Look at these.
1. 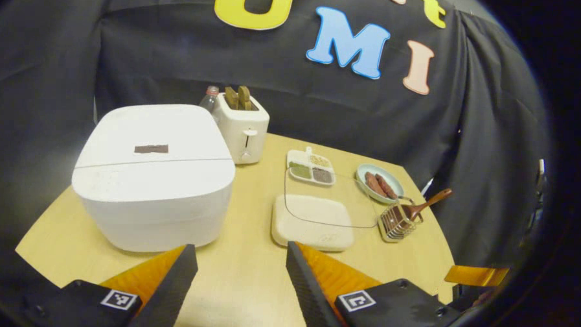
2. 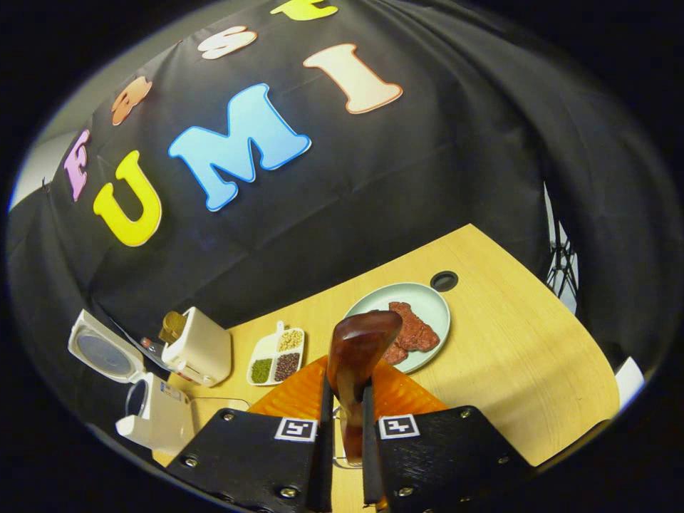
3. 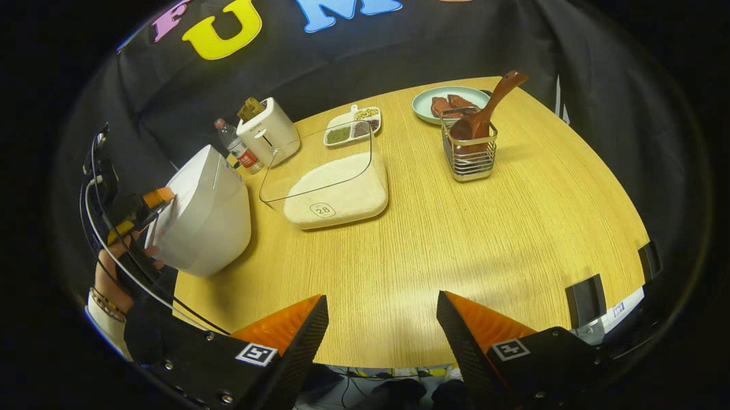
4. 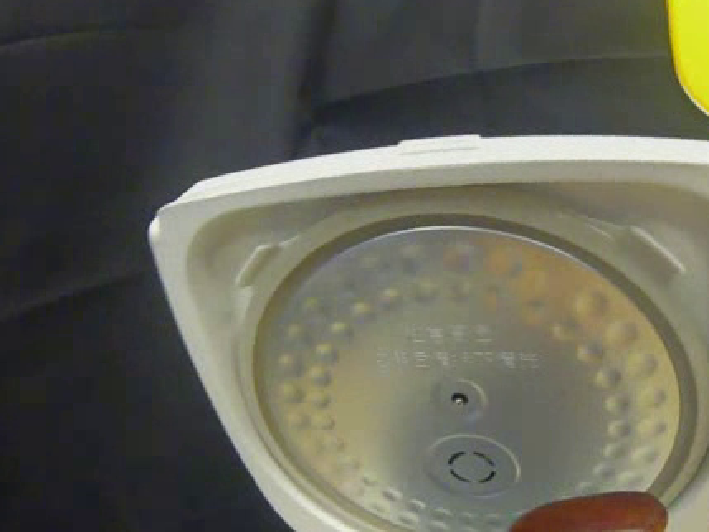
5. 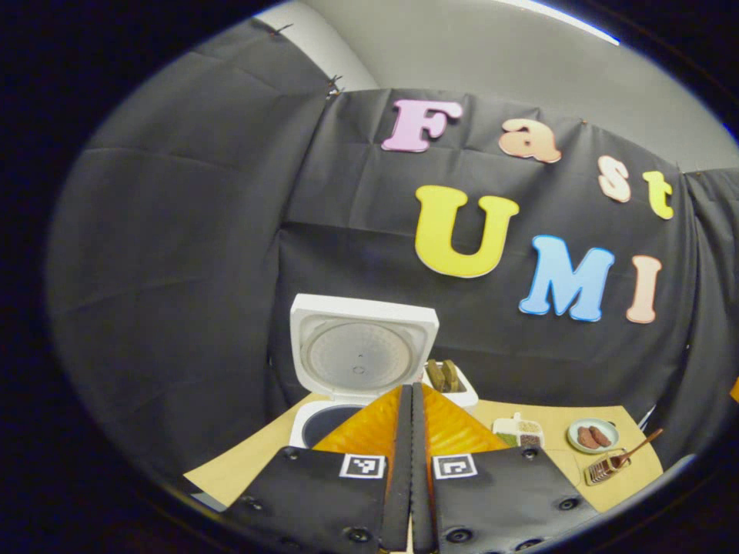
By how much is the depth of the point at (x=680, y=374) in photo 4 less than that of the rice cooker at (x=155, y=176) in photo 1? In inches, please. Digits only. 3.4
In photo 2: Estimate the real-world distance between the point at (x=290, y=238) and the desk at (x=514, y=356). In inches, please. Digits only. 22.5
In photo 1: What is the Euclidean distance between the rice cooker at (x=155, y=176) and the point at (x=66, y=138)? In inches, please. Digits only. 30.9
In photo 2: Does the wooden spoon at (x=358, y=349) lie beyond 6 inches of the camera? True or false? False
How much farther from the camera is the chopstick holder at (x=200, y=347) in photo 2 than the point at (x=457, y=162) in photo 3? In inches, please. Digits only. 4.8
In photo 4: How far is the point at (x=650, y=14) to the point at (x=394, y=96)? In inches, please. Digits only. 13.1
